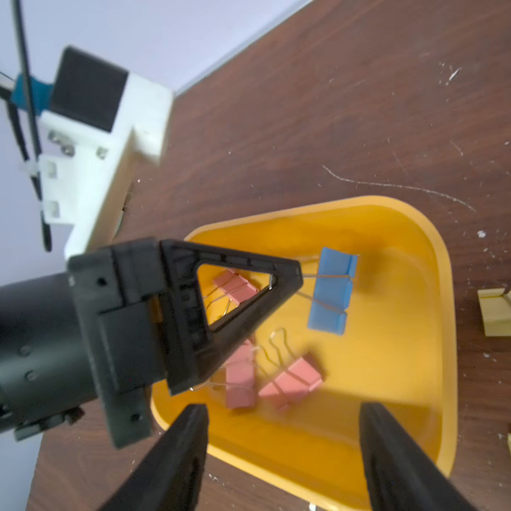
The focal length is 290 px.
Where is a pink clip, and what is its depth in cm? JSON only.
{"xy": [299, 378], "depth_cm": 23.3}
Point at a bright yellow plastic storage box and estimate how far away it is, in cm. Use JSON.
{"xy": [390, 363], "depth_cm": 20.8}
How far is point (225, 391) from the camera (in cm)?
28.0
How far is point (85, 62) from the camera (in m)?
0.126
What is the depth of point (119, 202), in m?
0.136
